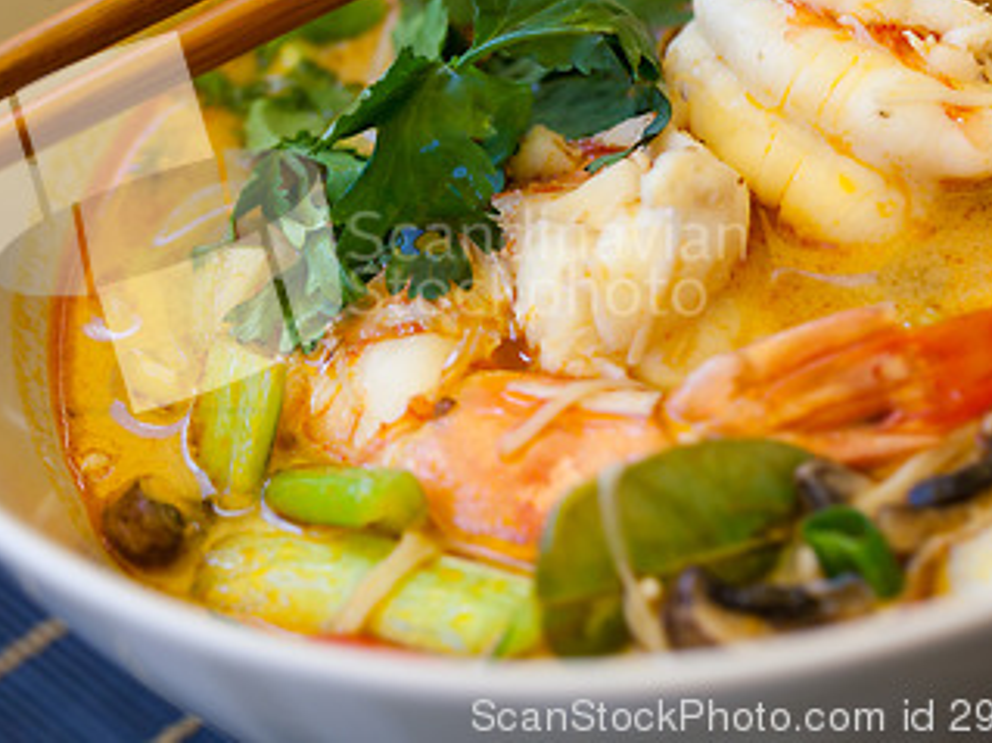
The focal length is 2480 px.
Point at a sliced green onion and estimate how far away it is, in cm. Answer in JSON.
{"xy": [349, 498], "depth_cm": 26.8}
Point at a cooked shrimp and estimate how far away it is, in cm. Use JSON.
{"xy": [735, 393], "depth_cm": 25.9}
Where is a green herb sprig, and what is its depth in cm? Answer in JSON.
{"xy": [474, 104], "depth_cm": 28.6}
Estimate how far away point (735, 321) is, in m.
0.277
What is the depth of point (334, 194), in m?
0.288
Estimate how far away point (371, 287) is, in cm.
28.9
